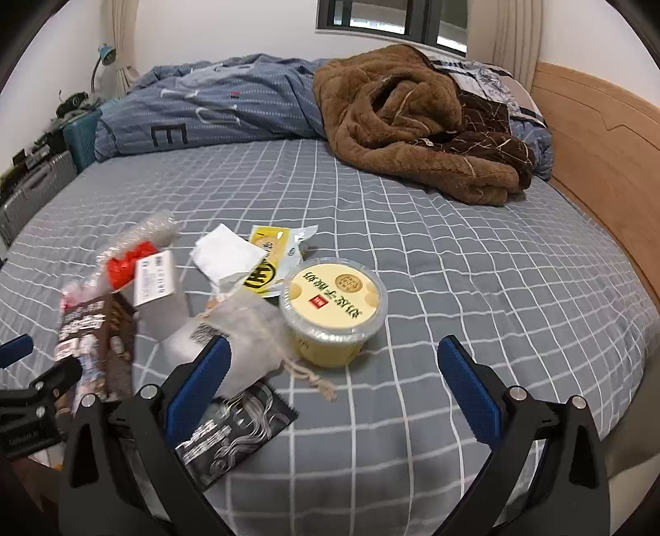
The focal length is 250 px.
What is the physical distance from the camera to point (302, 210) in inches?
16.02

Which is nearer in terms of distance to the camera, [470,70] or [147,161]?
[147,161]

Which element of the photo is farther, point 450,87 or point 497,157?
point 450,87

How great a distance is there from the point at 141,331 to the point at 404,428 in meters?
0.283

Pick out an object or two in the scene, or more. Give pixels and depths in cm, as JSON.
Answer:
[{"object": "duvet", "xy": [215, 111], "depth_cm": 62.2}]

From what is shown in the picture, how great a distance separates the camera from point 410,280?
311 mm

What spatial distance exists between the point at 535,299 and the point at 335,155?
23.26 inches

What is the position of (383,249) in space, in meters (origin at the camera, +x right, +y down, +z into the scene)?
(0.064, -0.027, 0.348)

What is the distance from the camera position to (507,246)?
1.225 ft

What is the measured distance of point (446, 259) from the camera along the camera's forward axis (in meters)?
0.340

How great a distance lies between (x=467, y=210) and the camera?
1.530ft

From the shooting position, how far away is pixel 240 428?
161mm

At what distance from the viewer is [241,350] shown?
17.7cm

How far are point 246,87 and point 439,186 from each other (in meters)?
0.659

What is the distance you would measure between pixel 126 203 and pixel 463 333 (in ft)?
2.196

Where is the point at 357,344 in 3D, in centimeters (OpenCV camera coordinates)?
(1.6, 5.7, 18.5)

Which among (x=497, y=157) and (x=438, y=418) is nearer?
(x=438, y=418)

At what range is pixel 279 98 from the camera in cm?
63.9
